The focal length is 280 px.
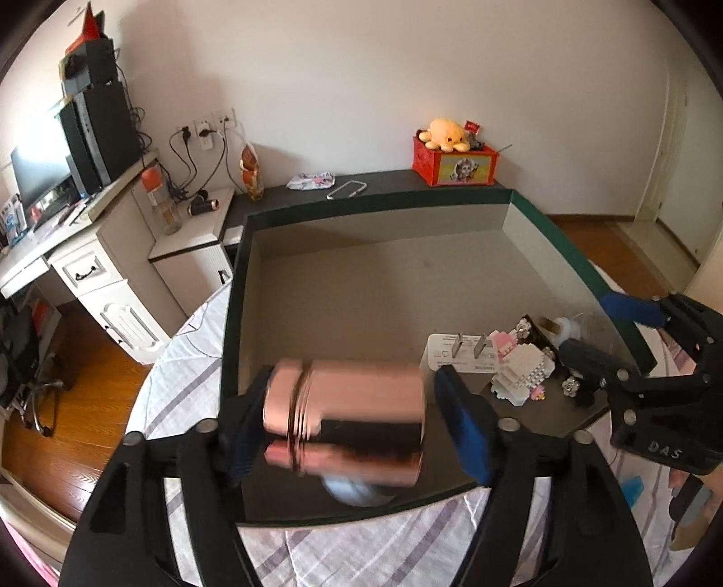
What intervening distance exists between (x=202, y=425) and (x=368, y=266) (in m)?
0.20

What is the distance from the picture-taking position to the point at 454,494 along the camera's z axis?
0.09 meters

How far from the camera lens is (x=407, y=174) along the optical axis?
3.661 ft

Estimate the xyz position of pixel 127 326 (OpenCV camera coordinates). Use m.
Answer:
(-0.838, 0.107, 0.768)

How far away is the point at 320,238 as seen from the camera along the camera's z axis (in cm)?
25.4

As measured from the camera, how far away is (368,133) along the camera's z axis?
1008 millimetres

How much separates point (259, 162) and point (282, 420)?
1.15 metres

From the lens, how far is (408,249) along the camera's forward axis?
0.27 m

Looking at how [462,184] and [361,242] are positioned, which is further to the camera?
[462,184]

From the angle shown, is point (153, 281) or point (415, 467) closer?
point (415, 467)

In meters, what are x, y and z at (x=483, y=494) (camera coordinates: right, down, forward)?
(0.077, 0.118, 0.123)

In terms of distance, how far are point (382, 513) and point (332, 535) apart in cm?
5.9

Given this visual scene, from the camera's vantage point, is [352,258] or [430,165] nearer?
[352,258]

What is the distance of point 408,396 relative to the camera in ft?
0.29

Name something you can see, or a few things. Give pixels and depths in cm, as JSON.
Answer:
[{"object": "striped bedsheet", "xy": [190, 384], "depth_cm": 17.8}, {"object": "large green-rimmed cardboard box", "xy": [533, 216], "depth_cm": 22.9}, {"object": "rose-gold metal canister", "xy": [343, 422], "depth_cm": 8.3}]

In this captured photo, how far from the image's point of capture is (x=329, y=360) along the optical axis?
0.615 feet

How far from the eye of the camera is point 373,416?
3.31 inches

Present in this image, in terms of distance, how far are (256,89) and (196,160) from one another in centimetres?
37.3
